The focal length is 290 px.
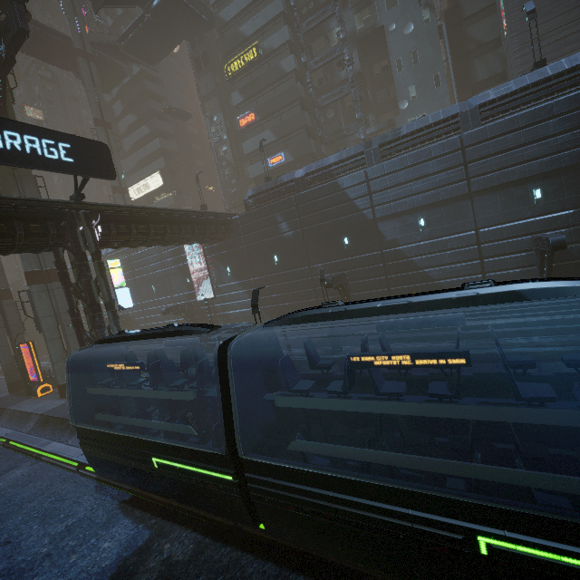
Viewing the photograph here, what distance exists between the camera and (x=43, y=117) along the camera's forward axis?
60188 millimetres

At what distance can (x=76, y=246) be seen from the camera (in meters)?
16.3

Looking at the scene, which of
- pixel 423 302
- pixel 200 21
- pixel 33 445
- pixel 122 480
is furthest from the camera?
pixel 200 21

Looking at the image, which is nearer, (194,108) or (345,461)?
(345,461)

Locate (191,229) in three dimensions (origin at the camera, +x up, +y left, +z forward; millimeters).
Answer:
(4815, 7857, 23172)

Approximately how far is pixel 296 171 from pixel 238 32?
2334 centimetres

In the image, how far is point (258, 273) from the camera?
27.3 m

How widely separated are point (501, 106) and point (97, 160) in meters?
23.1

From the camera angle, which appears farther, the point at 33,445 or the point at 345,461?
the point at 33,445

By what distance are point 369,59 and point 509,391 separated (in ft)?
137

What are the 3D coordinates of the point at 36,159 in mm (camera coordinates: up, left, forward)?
(5853, 11321, 12961)

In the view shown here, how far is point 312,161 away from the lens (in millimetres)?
32812

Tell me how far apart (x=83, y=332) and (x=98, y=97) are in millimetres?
38484

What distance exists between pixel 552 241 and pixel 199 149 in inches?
2188

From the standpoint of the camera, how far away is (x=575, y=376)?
16.7ft

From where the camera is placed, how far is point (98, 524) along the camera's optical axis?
33.6ft

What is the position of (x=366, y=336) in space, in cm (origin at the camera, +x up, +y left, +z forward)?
(-111, -183, 692)

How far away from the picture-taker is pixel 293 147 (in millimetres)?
33312

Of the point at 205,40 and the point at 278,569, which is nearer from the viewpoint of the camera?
the point at 278,569

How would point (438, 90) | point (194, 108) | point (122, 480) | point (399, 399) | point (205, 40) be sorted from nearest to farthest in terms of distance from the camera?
point (399, 399)
point (122, 480)
point (438, 90)
point (205, 40)
point (194, 108)

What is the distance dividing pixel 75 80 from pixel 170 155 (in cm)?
4044

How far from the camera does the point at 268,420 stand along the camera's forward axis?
7.71 m

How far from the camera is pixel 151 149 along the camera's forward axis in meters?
47.1
